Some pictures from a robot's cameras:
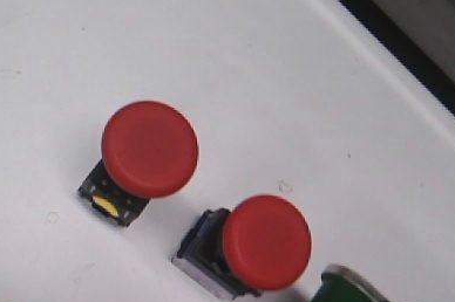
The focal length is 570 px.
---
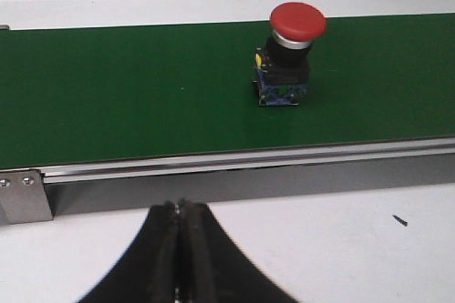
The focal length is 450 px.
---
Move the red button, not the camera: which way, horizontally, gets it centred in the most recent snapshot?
Left.
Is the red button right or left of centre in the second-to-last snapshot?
Left.
